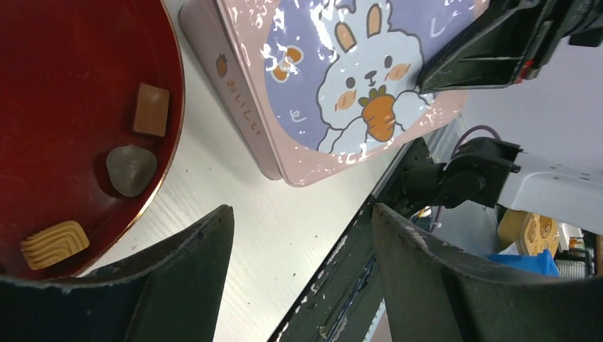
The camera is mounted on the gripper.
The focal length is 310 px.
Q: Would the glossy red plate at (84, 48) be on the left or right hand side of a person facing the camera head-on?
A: right
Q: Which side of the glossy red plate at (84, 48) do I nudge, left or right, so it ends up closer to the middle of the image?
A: left
